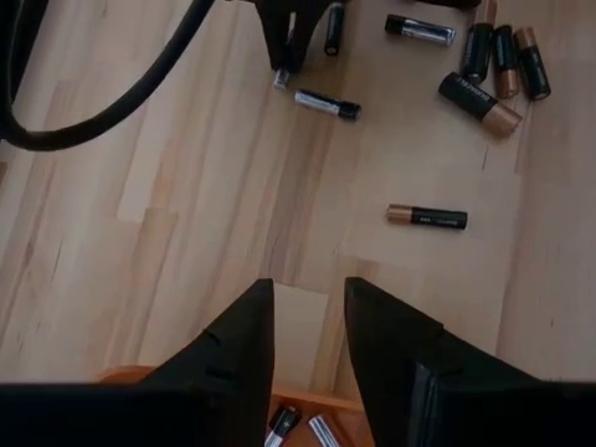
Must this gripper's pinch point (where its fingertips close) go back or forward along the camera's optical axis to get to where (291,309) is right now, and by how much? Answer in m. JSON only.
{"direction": "forward", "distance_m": 0.135}

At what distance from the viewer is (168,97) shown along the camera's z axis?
0.29 meters

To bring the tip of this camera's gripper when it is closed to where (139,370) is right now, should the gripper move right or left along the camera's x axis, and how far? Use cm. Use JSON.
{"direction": "left", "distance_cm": 7.6}

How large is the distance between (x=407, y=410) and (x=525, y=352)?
184 mm

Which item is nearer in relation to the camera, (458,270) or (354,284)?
(354,284)

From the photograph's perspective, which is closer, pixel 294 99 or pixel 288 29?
pixel 288 29

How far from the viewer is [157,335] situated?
257 millimetres

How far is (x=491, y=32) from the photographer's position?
9.72 inches

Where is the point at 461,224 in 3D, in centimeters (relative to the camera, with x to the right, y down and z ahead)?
(9.0, 0.0, 23.1)

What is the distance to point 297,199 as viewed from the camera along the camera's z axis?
259 millimetres

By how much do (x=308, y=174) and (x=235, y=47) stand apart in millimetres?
114

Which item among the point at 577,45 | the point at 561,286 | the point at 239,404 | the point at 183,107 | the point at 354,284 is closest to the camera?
the point at 239,404

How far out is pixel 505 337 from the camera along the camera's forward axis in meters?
0.22

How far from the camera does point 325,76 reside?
0.893ft

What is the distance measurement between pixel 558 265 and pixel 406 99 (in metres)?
0.13

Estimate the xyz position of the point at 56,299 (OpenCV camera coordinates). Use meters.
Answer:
(-0.175, 0.055, 0.277)

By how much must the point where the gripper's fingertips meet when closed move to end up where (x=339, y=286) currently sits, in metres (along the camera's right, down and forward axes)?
(0.023, 0.017, 0.133)

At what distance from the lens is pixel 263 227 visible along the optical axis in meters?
0.26

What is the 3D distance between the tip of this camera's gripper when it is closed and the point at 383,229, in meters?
0.14

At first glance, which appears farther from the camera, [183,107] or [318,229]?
[183,107]

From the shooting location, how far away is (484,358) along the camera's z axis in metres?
0.07

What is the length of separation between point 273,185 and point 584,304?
0.18 metres

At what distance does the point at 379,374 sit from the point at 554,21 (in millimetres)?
265

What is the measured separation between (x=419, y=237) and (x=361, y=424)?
0.11 meters

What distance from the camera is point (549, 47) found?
24.9 cm

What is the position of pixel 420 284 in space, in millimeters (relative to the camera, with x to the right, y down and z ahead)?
(69, 35, 235)

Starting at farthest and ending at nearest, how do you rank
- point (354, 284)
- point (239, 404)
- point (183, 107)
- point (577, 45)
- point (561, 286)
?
point (183, 107) → point (577, 45) → point (561, 286) → point (354, 284) → point (239, 404)
